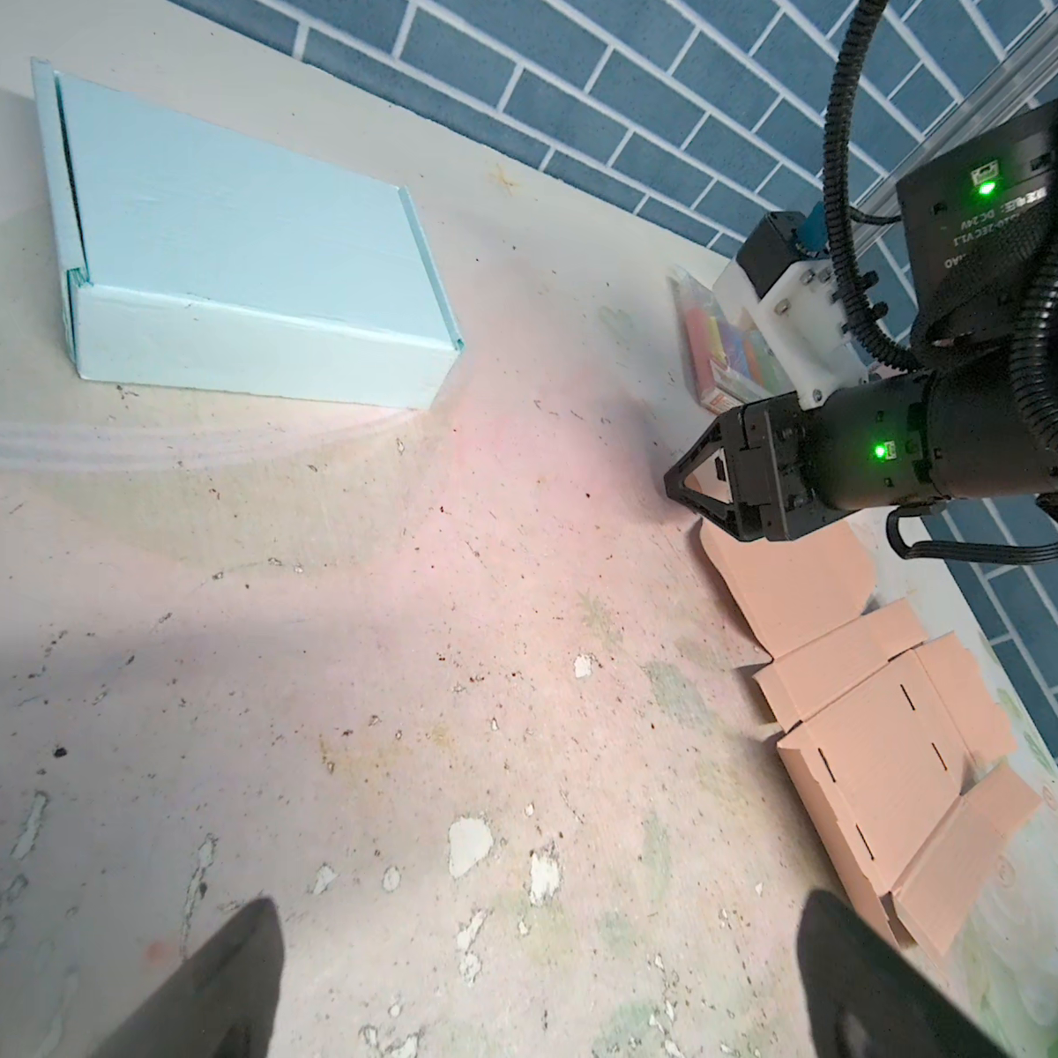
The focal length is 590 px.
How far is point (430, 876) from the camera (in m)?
0.219
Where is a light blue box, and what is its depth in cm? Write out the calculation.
Location: (250, 273)
Endpoints: (53, 218), (429, 252)
Span in the image = √((429 - 53)² + (252 - 218)²) = 378 px
True span ≈ 15.4 cm
Distance from the camera = focal length · true span / span in the image = 590 · 15.4 / 378 = 24.0 cm
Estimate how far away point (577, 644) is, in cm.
30.5
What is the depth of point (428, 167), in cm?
41.8
